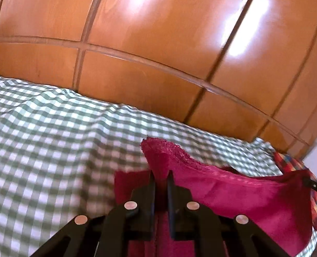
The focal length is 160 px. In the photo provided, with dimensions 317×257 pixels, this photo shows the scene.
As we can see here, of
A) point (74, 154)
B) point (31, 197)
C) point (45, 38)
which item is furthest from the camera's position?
point (45, 38)

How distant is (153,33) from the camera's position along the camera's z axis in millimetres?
365

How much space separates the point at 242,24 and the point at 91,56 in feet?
1.46

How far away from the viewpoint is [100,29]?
1.105ft

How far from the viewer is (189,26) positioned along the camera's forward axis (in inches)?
14.11

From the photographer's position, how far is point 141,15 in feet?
1.08

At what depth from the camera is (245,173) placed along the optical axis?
403 mm

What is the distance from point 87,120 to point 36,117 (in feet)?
0.40

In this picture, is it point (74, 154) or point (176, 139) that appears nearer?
point (74, 154)

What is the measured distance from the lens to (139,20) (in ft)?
1.11

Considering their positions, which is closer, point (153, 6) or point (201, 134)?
point (153, 6)

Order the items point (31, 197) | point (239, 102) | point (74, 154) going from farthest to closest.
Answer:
1. point (239, 102)
2. point (74, 154)
3. point (31, 197)

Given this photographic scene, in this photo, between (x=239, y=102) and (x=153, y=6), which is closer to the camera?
(x=153, y=6)

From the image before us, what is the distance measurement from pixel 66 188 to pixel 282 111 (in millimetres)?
814

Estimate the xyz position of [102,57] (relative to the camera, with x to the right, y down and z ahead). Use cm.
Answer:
(-15.1, -19.4, 38.4)

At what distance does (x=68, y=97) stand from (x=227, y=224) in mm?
411

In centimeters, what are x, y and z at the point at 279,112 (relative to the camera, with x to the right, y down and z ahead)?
(55.1, -8.1, 57.2)

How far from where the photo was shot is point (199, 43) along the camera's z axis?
1.283 feet

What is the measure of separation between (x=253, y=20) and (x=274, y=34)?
104 millimetres

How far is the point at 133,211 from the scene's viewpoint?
6.9 centimetres

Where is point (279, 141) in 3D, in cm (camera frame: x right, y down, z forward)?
(66.8, 6.0, 69.6)

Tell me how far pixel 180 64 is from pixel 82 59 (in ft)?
0.90

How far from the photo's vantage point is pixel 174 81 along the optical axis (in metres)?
0.46
